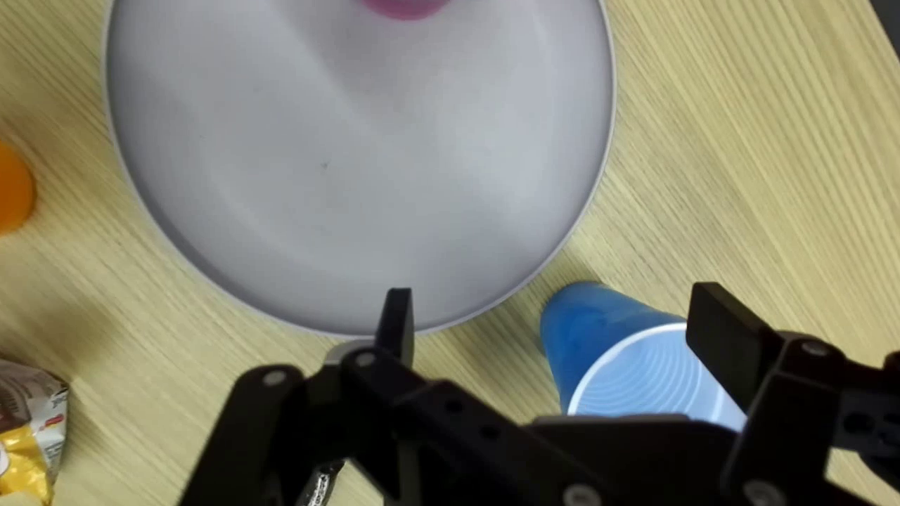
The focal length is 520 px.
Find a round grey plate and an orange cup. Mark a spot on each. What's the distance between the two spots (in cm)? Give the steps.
Round grey plate: at (363, 150), depth: about 28.8 cm
Orange cup: at (17, 183), depth: about 26.0 cm
Gap across the image: about 17.1 cm
Depth gap = 28.8 - 26.0 = 2.8 cm
Total distance = sqrt(gap across the image^2 + depth gap^2) = sqrt(17.1^2 + 2.8^2) = 17.3 cm
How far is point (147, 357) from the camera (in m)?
0.31
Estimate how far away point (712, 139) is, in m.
0.31
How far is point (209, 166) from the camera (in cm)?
28.2
